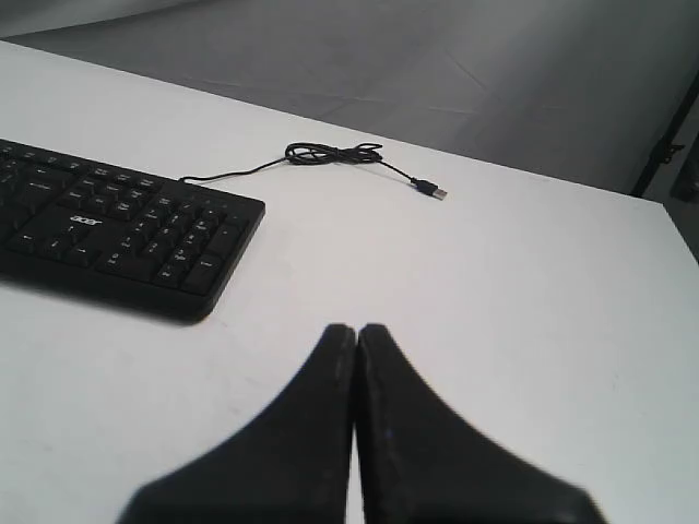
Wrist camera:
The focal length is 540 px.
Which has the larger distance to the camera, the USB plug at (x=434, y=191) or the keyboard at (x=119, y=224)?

the USB plug

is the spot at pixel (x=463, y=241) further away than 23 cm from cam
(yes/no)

yes

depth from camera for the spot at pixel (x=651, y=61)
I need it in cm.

97.4 cm

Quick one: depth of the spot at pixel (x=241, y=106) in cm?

68.5 cm

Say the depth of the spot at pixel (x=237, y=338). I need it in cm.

35.1 cm

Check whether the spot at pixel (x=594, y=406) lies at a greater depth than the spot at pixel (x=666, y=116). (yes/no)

no

